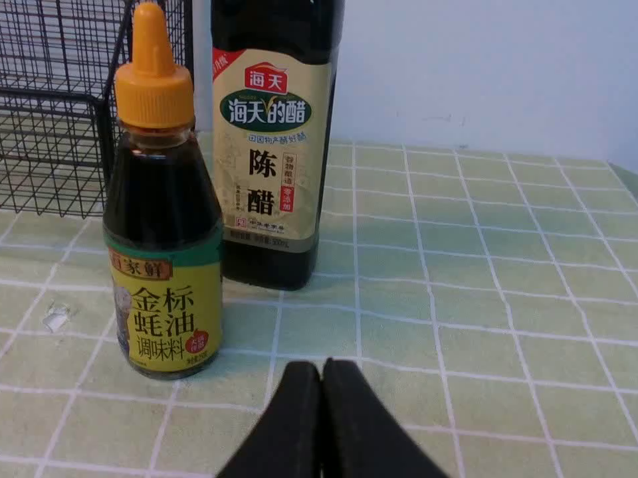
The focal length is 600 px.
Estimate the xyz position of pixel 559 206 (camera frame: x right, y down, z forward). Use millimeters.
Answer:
(203, -28, 518)

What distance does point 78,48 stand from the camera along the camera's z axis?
54.0 cm

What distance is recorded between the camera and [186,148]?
26.7 cm

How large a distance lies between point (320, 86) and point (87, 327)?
0.192 m

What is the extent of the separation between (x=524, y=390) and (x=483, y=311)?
0.067m

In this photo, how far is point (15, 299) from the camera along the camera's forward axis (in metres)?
0.363

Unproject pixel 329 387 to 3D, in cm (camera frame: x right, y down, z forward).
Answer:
(0.2, 2.5, 10.1)

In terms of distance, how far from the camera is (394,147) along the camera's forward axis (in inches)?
23.08

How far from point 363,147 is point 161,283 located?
13.28 inches

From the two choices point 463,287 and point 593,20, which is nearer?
point 463,287

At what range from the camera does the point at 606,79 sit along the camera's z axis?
1.832 ft

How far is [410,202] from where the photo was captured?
19.76 inches

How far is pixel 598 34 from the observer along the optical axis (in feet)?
1.759

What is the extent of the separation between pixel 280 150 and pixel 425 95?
0.908 feet

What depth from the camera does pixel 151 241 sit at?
0.891 ft

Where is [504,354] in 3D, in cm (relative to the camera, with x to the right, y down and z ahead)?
(11.0, 6.9, 36.2)

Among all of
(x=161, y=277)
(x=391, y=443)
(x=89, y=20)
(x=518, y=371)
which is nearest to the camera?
(x=391, y=443)

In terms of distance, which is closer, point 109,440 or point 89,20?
point 109,440

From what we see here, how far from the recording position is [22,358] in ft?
1.066

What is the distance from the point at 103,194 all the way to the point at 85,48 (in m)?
0.167

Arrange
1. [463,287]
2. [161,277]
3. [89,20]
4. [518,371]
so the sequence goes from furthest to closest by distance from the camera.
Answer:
[89,20] → [463,287] → [518,371] → [161,277]

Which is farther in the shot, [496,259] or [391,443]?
[496,259]

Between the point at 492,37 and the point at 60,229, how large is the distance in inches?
15.46
